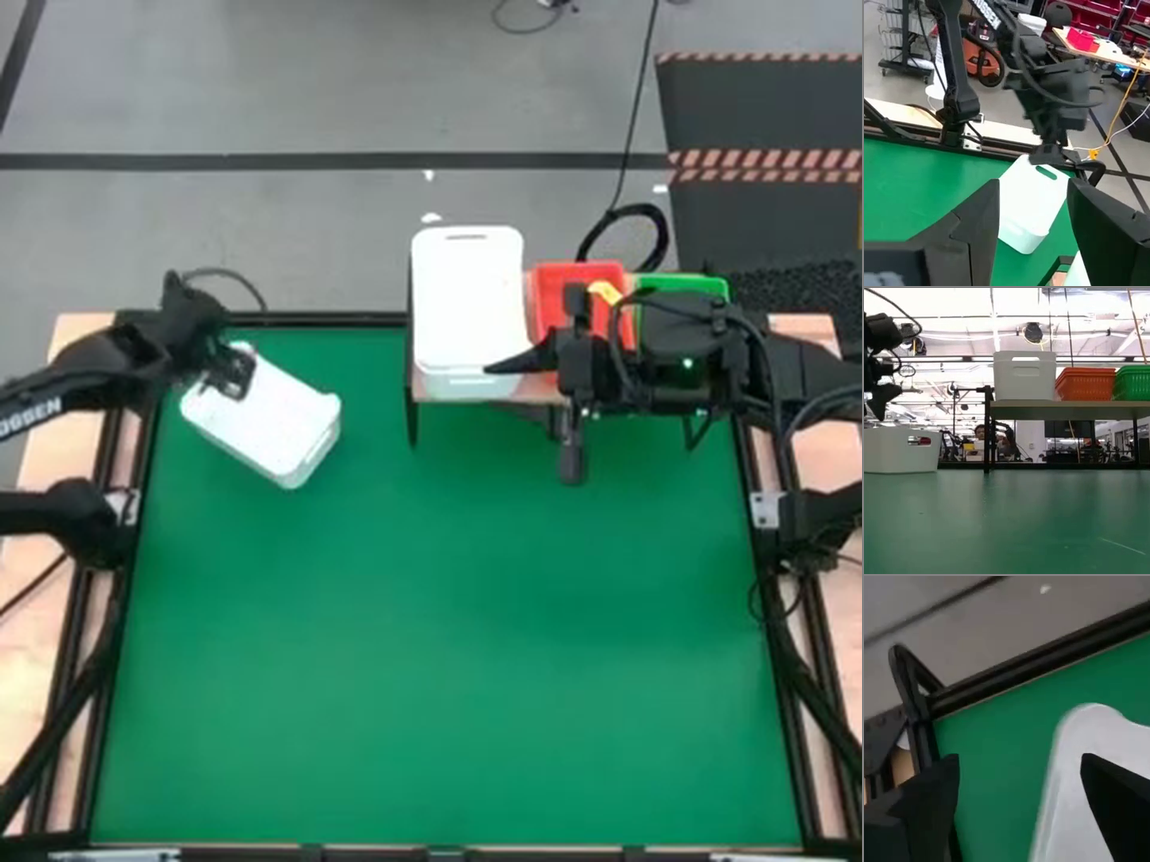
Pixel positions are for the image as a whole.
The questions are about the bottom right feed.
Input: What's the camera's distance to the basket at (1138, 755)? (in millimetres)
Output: That's 205 millimetres.
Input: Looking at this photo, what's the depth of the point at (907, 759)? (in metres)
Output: I'd say 0.25 metres.
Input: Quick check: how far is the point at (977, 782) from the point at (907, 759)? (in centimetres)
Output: approx 8 centimetres
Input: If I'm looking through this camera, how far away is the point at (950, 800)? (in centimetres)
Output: Its depth is about 9 centimetres.
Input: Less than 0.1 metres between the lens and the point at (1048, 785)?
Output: no
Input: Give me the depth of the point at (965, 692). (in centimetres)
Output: Close to 26 centimetres.
